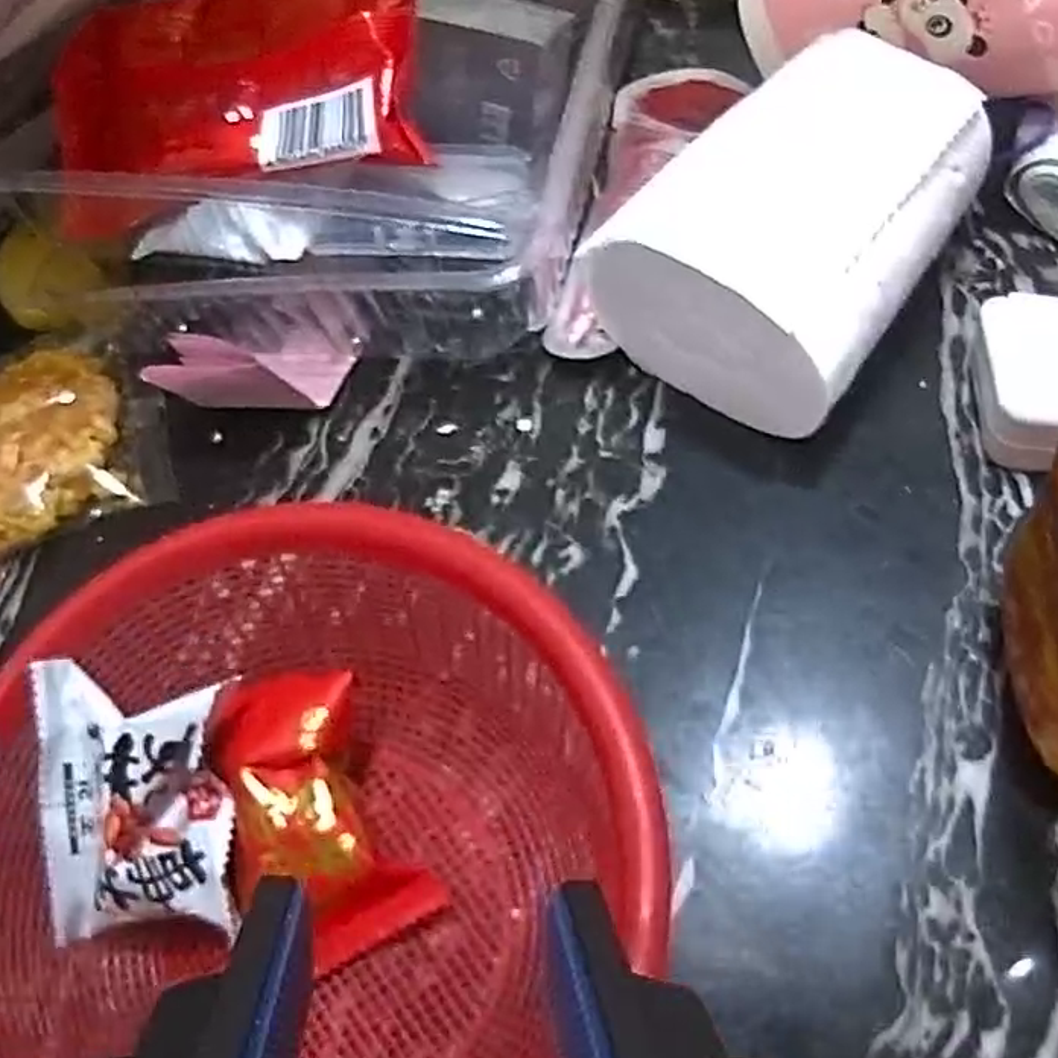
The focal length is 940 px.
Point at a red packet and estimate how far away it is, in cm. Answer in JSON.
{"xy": [281, 724], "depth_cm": 22.3}
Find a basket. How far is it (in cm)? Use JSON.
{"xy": [509, 772], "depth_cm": 22.7}
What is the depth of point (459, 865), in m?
0.230
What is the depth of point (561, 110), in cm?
26.4
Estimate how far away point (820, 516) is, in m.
0.240
